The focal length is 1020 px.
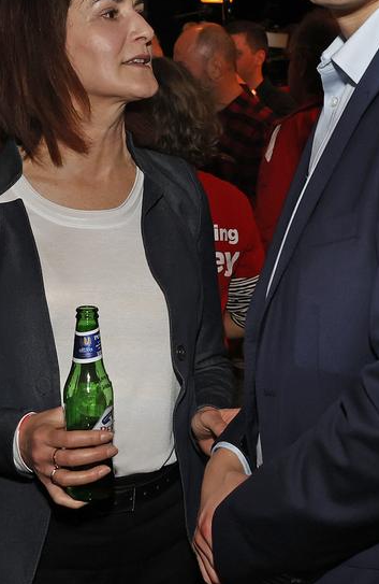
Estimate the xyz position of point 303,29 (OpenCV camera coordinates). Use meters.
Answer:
(0.45, -1.03, 3.96)

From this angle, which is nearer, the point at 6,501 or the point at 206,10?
the point at 6,501

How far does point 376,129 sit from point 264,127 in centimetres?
392

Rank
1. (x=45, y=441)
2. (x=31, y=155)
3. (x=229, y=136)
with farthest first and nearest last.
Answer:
(x=229, y=136) > (x=31, y=155) > (x=45, y=441)

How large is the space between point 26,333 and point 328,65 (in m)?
0.71

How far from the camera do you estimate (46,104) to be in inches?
73.9

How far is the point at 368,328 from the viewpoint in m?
1.07

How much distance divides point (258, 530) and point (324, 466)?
0.12 metres

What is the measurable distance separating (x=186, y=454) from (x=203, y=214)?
48 centimetres

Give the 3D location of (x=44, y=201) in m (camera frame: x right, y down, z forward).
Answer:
(-0.26, -0.16, 1.84)

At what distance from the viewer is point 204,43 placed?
4811mm

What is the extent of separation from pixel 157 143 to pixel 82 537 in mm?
1122

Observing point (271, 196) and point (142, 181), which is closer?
point (142, 181)

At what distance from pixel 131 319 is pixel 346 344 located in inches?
30.0

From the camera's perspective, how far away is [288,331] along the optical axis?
1.15 meters

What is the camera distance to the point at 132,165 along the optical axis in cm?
202

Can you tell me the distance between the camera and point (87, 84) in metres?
1.91

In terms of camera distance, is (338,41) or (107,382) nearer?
(338,41)

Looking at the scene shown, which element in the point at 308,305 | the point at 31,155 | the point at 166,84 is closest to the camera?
the point at 308,305

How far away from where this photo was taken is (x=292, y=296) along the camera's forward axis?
115cm

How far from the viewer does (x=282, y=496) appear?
1.07 meters

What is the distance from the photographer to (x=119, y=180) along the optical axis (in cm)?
196

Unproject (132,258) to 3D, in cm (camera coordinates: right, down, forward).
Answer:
(-10, -6, 186)
